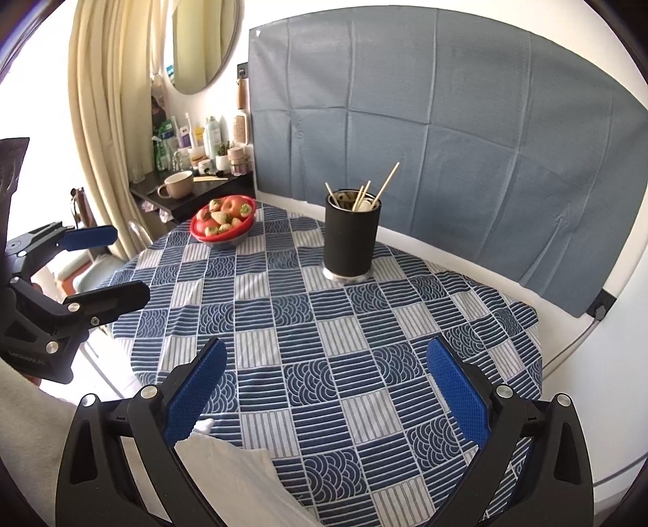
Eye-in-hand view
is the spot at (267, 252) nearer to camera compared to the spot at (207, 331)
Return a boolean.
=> false
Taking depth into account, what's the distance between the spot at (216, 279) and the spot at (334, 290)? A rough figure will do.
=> 26 centimetres
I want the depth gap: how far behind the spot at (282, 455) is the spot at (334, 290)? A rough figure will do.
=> 24 centimetres
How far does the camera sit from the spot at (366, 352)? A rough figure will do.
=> 39 centimetres
